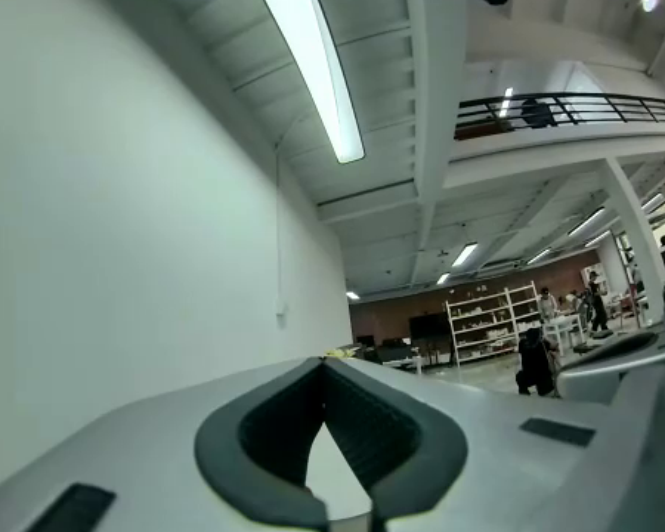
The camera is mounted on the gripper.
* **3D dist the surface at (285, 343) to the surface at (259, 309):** 0.3 meters
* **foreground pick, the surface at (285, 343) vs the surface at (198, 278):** the surface at (198, 278)
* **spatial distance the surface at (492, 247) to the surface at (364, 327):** 3.6 meters
